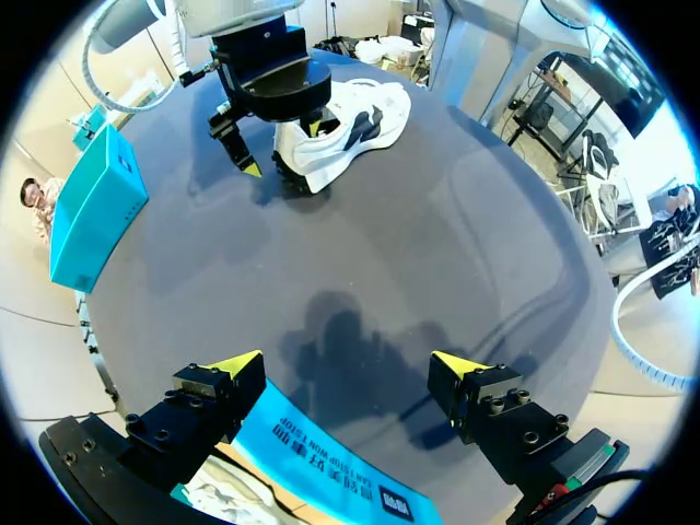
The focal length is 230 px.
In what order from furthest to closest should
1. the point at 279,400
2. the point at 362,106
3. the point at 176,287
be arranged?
the point at 176,287, the point at 362,106, the point at 279,400

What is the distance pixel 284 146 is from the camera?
0.840ft

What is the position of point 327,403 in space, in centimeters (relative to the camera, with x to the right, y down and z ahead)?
(-2.6, 17.4, 26.0)

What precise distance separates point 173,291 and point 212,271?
0.087 meters

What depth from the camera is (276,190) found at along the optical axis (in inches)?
13.25

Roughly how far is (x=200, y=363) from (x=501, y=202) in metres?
0.558

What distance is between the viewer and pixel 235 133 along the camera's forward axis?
0.194 meters

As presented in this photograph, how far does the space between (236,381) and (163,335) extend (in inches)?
12.99

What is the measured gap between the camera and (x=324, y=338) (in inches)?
11.11

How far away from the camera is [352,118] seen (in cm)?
26.6

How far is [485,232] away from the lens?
12.63 inches

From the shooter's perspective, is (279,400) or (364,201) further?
(364,201)

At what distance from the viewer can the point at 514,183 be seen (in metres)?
0.349

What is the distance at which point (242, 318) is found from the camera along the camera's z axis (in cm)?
28.7

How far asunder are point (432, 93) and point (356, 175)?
343 mm

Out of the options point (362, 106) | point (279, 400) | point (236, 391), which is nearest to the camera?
point (236, 391)

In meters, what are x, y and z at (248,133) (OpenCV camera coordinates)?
(-0.197, -0.266, 0.374)

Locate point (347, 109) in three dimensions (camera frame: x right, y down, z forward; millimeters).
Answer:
(-1, -220, 268)

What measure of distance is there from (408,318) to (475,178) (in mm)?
276

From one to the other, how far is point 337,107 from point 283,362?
349 mm

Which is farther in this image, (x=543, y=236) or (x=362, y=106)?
(x=543, y=236)

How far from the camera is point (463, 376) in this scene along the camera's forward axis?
0.246 feet
